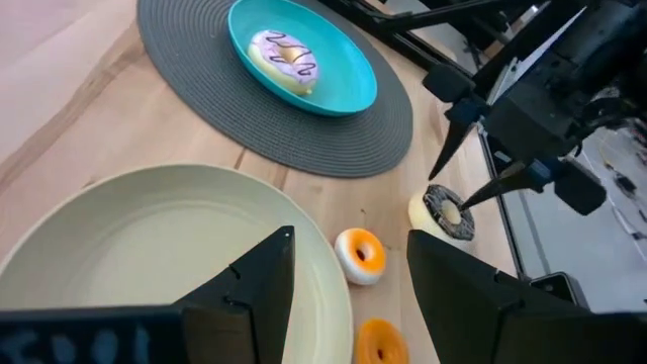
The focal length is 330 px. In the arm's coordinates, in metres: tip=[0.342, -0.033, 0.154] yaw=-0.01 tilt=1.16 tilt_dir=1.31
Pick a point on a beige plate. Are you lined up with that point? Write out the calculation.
Beige plate: at (122, 243)
Where the gripper would land if lowered vertically: (227, 354)
Offset right in the picture ≈ -0.082 m
Offset up in the picture ≈ 0.050 m
Picture right, in the arm's axes = (cos(yaw), sin(yaw)) = (cos(-0.01), sin(-0.01)) = (1.000, -0.010)
Picture up, in the arm's axes = (-sin(yaw), cos(yaw)) = (0.010, 1.000)
Move = offset right × picture right + offset up × picture up = -0.082 × (1.000, -0.010) + 0.050 × (0.010, 1.000) = (-0.082, 0.051) m
New position = tip + move = (0.342, -0.033) + (-0.082, 0.051) = (0.260, 0.018) m
Length of the move = √((-0.082)² + 0.051²) = 0.097 m
Lined up (within 0.02 m)? 0.097 ≥ 0.02, so no
